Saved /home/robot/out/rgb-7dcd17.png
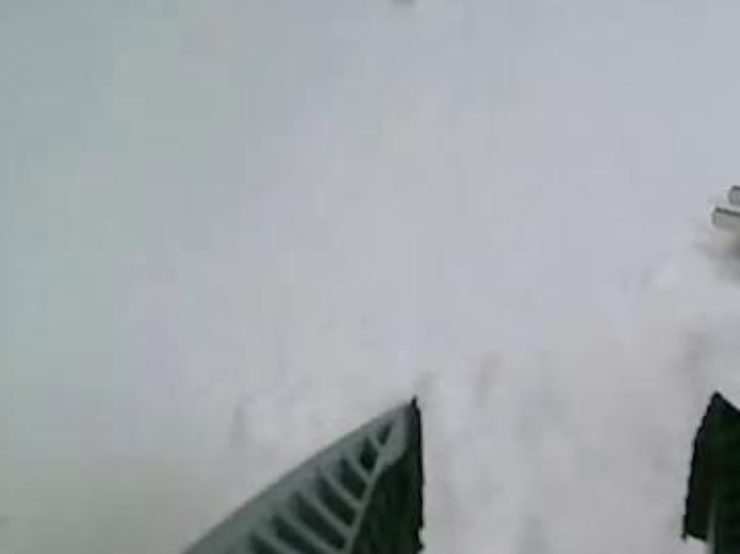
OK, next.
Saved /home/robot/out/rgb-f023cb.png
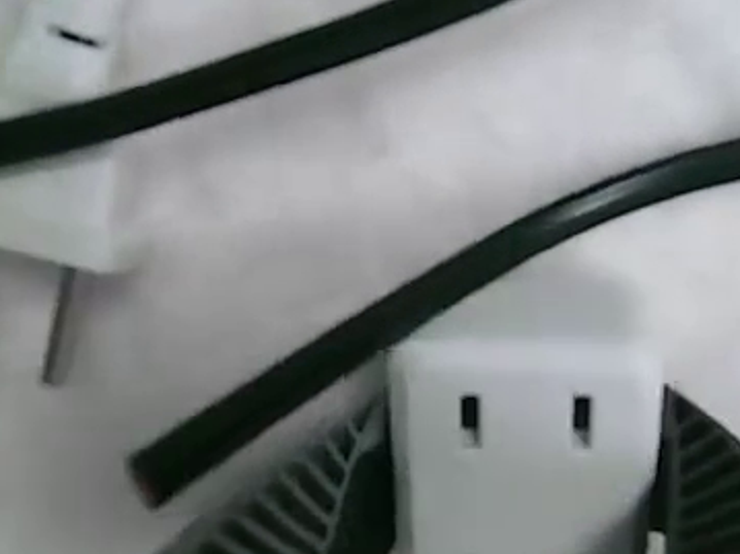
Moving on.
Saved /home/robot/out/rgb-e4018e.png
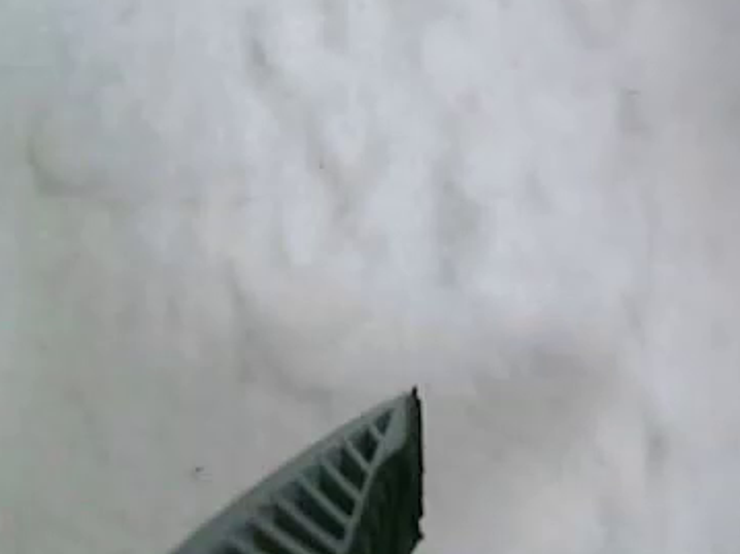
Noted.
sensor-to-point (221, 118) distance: 7.3 inches.
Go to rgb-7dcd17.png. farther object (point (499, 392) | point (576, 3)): Point (576, 3).
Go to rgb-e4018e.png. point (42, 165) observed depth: 7.7 inches.
